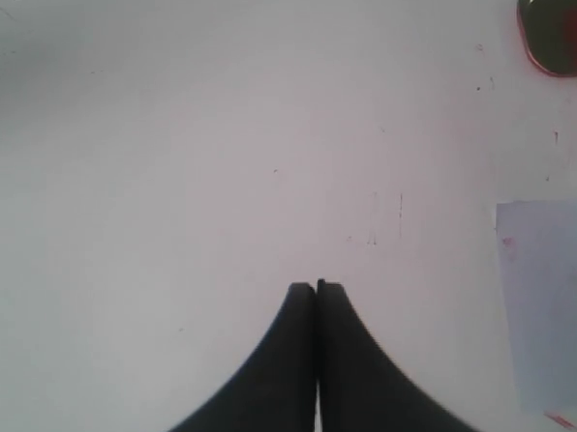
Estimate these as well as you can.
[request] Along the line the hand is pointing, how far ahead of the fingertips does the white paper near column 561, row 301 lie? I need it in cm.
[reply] ~18.5 cm
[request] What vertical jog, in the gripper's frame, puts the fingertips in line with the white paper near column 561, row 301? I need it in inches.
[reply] 4.6 in down
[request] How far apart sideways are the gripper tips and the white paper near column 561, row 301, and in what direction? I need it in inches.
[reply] 6.8 in to the right
